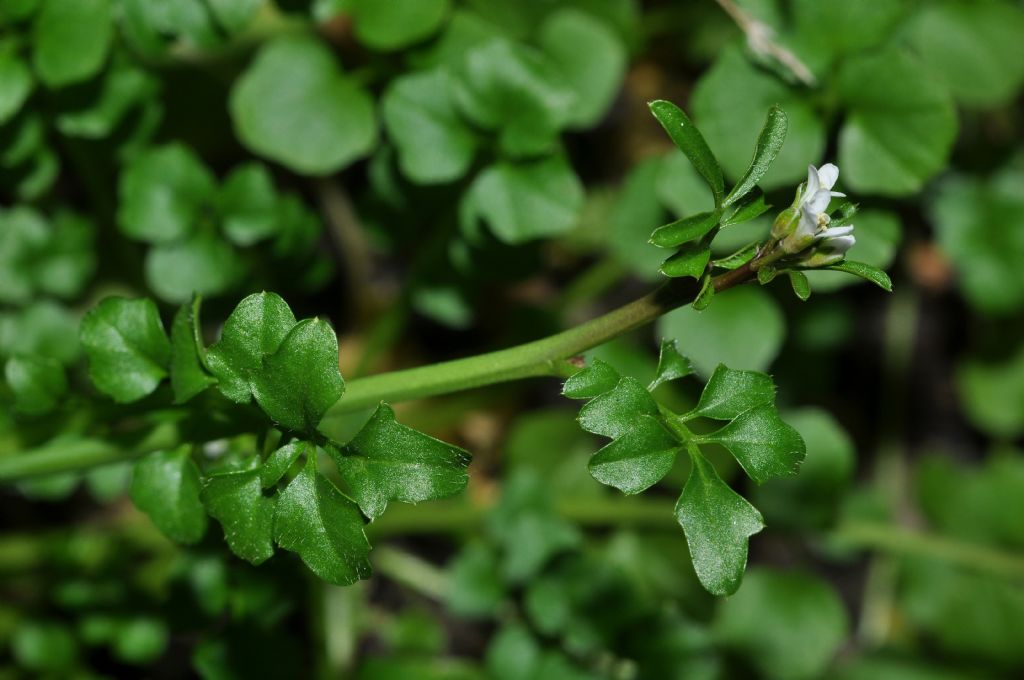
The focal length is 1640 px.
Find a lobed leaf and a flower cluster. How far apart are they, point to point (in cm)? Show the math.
Lobed leaf: at (716, 527), depth: about 14.1 cm
Flower cluster: at (814, 221), depth: about 13.5 cm
Offset across the image: about 2.7 cm
Depth offset = 14.1 - 13.5 = 0.6 cm
Distance = sqrt(offset across the image^2 + depth offset^2) = sqrt(2.7^2 + 0.6^2) = 2.8 cm
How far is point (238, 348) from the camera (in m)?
0.14
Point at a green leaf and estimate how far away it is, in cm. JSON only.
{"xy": [893, 124], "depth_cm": 19.4}
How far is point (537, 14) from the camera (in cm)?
23.0
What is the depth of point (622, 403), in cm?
14.2
